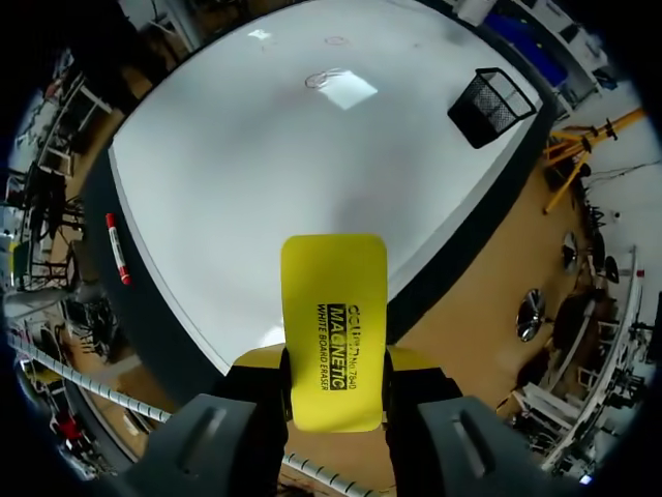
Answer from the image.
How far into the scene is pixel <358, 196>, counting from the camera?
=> around 23.1 cm
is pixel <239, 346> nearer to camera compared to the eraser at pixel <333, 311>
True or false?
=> false
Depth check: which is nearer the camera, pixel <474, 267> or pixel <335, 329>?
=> pixel <335, 329>
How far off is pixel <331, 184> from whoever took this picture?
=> around 23.1 cm
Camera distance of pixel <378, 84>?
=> around 23.8 cm
